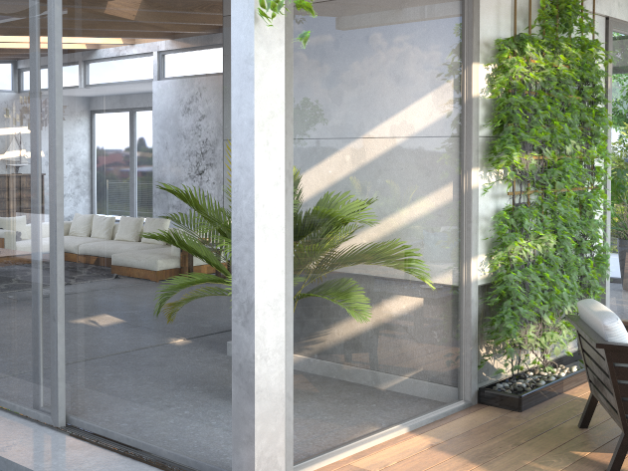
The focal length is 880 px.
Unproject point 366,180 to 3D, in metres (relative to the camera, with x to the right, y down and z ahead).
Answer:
(0.28, -0.29, 4.73)

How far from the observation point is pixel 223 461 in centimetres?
439

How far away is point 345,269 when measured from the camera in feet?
15.2

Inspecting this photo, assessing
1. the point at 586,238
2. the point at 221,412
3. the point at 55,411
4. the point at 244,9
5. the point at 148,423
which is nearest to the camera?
the point at 244,9

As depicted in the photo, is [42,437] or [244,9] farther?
[42,437]

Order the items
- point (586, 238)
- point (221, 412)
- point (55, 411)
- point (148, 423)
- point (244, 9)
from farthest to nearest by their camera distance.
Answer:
point (586, 238) → point (55, 411) → point (148, 423) → point (221, 412) → point (244, 9)

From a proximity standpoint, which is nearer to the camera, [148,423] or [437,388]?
[148,423]

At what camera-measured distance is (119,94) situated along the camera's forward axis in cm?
474

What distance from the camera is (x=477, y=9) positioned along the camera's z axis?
5428 mm

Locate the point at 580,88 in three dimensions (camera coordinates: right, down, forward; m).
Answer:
(1.91, -1.06, 6.34)

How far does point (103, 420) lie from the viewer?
502 cm

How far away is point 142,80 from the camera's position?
4610 millimetres

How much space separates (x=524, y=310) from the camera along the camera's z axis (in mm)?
5626

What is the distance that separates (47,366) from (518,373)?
9.63 ft

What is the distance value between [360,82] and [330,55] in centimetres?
28

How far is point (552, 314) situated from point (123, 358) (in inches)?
116

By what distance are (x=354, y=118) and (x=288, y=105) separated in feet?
1.88

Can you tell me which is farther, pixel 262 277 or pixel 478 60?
pixel 478 60

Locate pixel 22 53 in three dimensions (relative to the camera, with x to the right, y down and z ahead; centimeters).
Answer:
(-175, -109, 519)

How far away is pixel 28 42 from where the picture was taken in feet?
16.9

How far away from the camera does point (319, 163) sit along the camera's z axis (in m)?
4.43

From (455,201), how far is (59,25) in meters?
2.57

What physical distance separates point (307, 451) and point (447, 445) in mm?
848
